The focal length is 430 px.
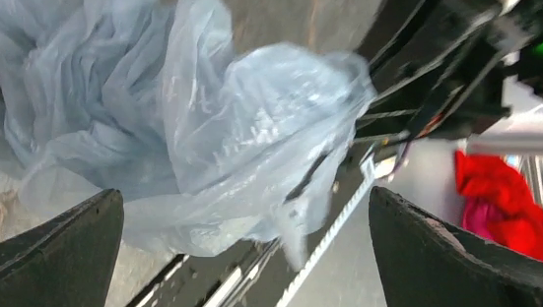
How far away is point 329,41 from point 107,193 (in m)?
0.39

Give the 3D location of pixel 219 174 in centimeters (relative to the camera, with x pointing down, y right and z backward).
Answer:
(0.9, -2.3, -18.8)

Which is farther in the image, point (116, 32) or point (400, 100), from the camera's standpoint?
point (400, 100)

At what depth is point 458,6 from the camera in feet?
0.71

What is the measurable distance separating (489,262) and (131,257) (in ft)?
0.85

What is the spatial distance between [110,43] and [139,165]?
0.223 ft

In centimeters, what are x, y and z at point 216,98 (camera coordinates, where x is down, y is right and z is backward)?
(-2.4, -2.5, -18.9)

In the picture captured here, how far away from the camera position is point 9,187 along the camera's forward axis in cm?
23.4

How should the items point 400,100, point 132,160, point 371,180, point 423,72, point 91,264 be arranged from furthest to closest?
point 371,180, point 400,100, point 423,72, point 132,160, point 91,264

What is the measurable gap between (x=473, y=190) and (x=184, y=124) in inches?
29.41

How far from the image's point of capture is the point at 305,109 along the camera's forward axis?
0.21 metres

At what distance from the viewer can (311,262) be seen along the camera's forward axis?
456 millimetres

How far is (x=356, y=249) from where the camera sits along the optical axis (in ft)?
1.73

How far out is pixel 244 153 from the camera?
0.19 metres

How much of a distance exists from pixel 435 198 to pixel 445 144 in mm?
103

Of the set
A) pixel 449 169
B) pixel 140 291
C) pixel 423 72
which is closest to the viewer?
pixel 423 72

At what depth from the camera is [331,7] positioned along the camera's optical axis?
48.2 cm

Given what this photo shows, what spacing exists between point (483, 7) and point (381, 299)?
45.4 cm

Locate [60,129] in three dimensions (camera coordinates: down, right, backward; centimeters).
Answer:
(-1.2, -10.9, -21.3)

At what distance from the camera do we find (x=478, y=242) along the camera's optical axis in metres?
0.10

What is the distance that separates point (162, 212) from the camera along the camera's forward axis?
0.19 metres

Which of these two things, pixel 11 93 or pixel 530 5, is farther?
pixel 530 5

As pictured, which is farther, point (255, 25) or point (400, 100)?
point (255, 25)
